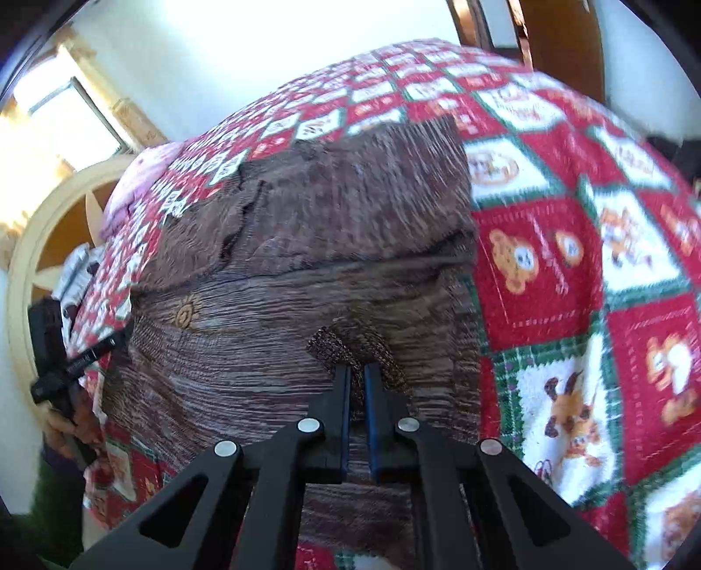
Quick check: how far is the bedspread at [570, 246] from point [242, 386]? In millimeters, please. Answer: 228 millimeters or so.
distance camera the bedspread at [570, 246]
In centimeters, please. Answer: Looks like 12.1 centimeters.
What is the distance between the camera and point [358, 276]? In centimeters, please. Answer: Approximately 16.7 centimeters.
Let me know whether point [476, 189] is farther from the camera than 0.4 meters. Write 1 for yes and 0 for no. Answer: 0
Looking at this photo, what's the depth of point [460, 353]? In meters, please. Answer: 0.122 meters or so.
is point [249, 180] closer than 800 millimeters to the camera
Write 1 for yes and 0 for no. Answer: 1
